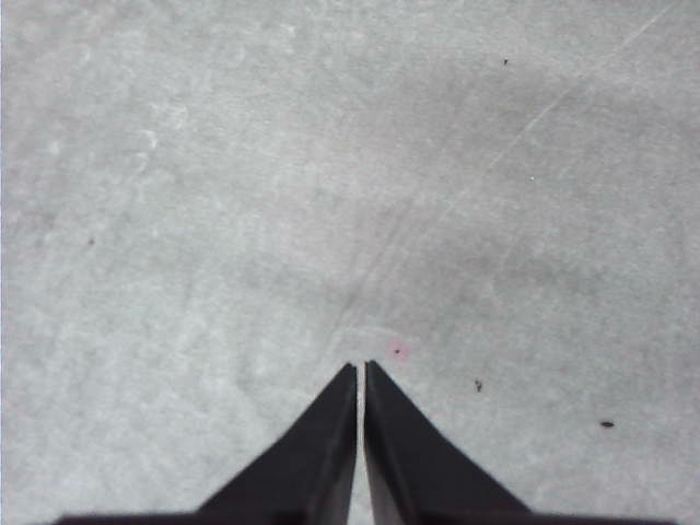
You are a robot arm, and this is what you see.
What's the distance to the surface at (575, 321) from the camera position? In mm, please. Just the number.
213
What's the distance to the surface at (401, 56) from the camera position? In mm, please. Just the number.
242
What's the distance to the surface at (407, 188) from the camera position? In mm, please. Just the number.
230
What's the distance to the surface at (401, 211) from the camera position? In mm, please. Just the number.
229
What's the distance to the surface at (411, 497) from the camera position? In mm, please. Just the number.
70
